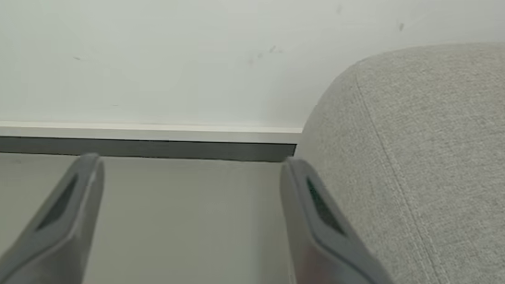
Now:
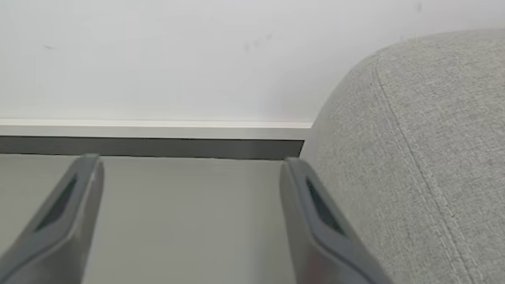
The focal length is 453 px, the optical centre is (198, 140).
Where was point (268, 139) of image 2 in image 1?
[266, 143]
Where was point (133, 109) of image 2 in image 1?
[148, 114]
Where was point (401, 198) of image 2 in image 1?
[364, 169]
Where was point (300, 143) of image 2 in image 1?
[293, 146]
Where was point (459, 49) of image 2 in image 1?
[415, 61]
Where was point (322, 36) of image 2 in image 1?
[315, 51]
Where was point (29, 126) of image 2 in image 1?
[54, 128]
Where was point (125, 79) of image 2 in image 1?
[141, 87]
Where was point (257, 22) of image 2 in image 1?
[258, 39]
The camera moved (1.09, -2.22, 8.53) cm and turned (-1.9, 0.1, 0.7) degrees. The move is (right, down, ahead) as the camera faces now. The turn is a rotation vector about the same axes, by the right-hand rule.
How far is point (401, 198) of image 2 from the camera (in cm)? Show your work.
Same point in image 1: (364, 169)
Lens distortion: small
Without the rotation = (364, 169) rotated by (1.9, -0.1, -0.7) degrees = (363, 152)
Parallax in y = 152 − 198 = -46 px
Pixels from centre = 152 − 140 = 12 px
Depth = (focal length × move down − pixels from centre × move ahead) / parallax = (453 × (-2.22) − 12 × 8.53) / (-46) = (-1005.66 − 102.36) / (-46) = -1108.02 / (-46) = 24.1 cm
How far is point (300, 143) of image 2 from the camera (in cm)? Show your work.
Same point in image 1: (293, 146)
Lens distortion: small
Without the rotation = (293, 146) rotated by (1.9, -0.1, -0.7) degrees = (292, 130)
Parallax in y = 130 − 143 = -13 px
Pixels from centre = 130 − 140 = -10 px
Depth = (focal length × move down − pixels from centre × move ahead) / parallax = (453 × (-2.22) − (-10) × 8.53) / (-13) = (-1005.66 − (-85.3)) / (-13) = -920.36 / (-13) = 70.8 cm
